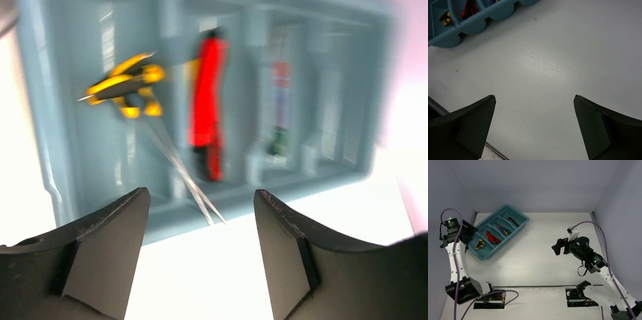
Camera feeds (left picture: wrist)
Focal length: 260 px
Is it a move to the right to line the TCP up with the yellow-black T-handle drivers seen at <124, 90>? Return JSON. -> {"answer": false}
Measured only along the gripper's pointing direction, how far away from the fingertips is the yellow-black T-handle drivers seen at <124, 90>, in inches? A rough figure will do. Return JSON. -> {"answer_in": 6}
